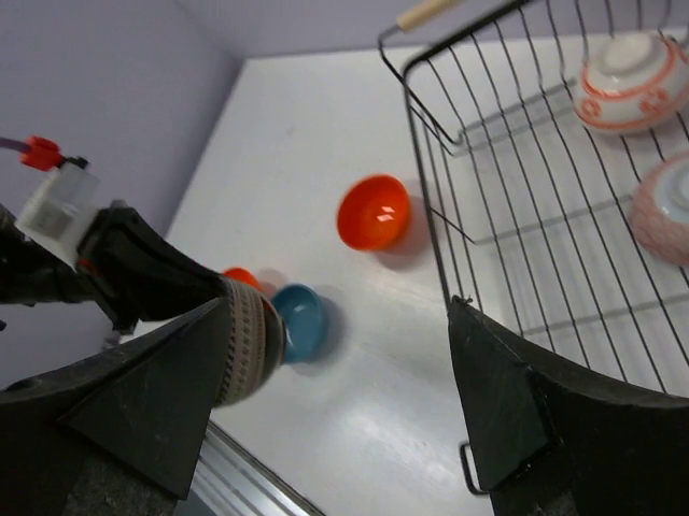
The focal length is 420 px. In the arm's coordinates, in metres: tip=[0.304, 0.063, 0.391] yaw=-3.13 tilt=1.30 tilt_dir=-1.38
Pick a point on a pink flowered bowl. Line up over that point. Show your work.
Pink flowered bowl: pixel (659, 215)
Where the gripper would land: (539, 385)
Gap right in the image: about 0.135 m
Gap up in the image: about 0.136 m
Image right, in the arm's axes = (cos(yaw), sin(yaw)) = (cos(-3.13), sin(-3.13)) = (-1.000, -0.012)
Image up, in the arm's axes = (-sin(yaw), cos(yaw)) = (0.012, -1.000)
Move = gap right * image right + gap up * image up = 0.135 * (-1.000, -0.012) + 0.136 * (0.012, -1.000) = (-0.133, -0.138) m
Target = tip + move = (0.304, 0.063) + (-0.133, -0.138) = (0.171, -0.075) m
Distance to move = sqrt((-0.133)^2 + (-0.138)^2) = 0.192 m
Lined up before moving (within 0.02 m)? 0.192 >= 0.02, so no
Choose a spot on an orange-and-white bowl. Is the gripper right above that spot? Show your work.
Orange-and-white bowl: pixel (632, 86)
Where the gripper would land: (539, 385)
Gap right in the image: about 0.141 m
Gap up in the image: about 0.276 m
Image right, in the arm's axes = (cos(yaw), sin(yaw)) = (cos(-3.13), sin(-3.13)) = (-1.000, -0.012)
Image up, in the arm's axes = (-sin(yaw), cos(yaw)) = (0.012, -1.000)
Move = gap right * image right + gap up * image up = 0.141 * (-1.000, -0.012) + 0.276 * (0.012, -1.000) = (-0.138, -0.278) m
Target = tip + move = (0.304, 0.063) + (-0.138, -0.278) = (0.166, -0.215) m
Distance to move = sqrt((-0.138)^2 + (-0.278)^2) = 0.310 m
Lined up (within 0.02 m)? 0.310 >= 0.02, so no
